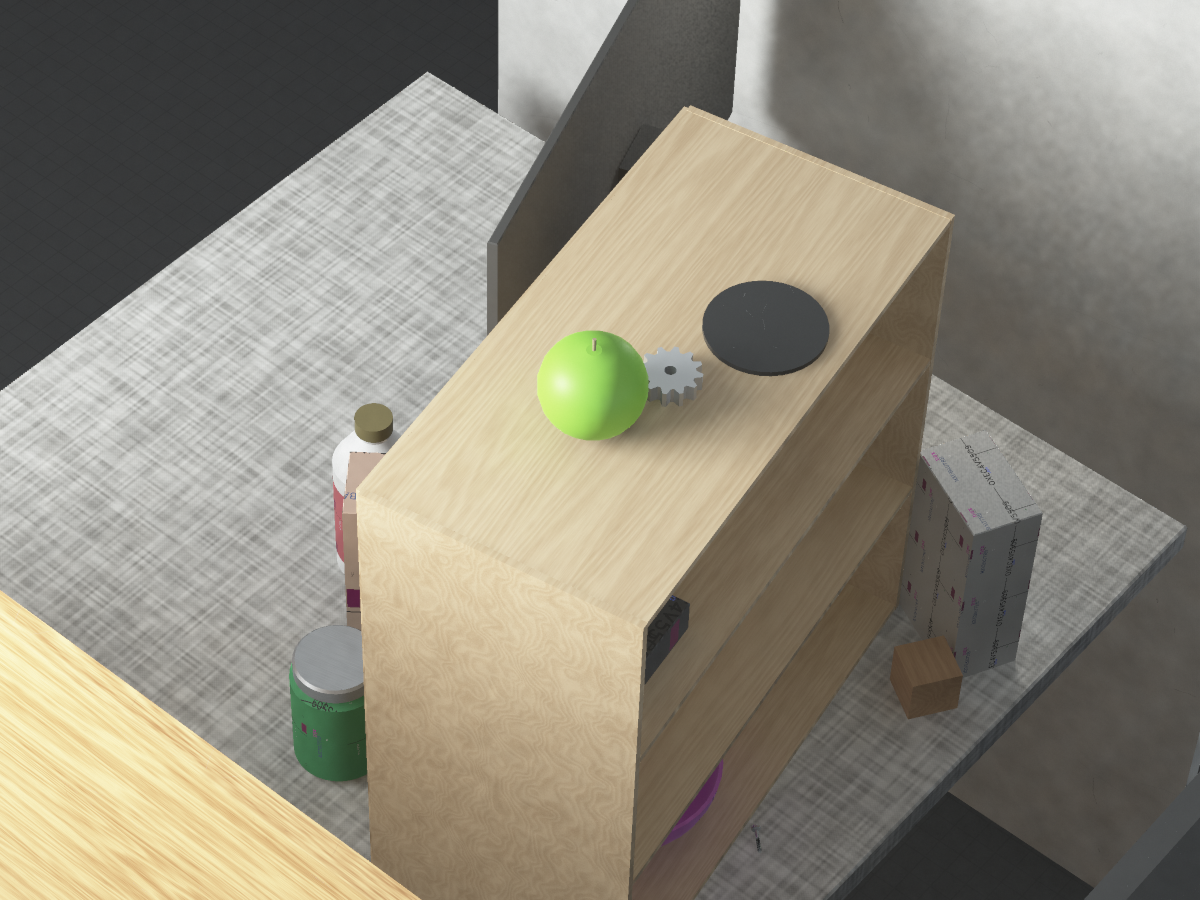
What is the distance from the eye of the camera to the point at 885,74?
2913mm

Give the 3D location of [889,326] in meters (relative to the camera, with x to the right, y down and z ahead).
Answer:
(0.214, -0.091, 2.526)

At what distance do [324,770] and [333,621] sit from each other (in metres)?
0.161

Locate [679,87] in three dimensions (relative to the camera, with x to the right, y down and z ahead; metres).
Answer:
(0.065, -0.297, 2.797)

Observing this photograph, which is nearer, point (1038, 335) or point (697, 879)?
point (697, 879)

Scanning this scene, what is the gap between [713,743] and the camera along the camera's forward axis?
2463mm

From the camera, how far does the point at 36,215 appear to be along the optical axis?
4014 mm

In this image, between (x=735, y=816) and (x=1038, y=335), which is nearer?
(x=735, y=816)

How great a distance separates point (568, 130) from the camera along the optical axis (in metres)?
2.502

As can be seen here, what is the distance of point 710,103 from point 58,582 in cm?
69.0

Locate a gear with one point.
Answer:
(672, 376)

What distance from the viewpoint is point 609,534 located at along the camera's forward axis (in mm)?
2215

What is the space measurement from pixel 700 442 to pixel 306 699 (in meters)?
0.442

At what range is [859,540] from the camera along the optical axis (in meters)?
2.595

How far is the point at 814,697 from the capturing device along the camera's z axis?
267.5cm

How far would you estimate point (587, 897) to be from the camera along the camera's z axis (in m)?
2.414

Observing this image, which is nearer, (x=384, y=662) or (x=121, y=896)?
(x=121, y=896)

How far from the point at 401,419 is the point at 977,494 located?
53.6 centimetres

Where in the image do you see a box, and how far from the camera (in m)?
[970,552], 2.577 m
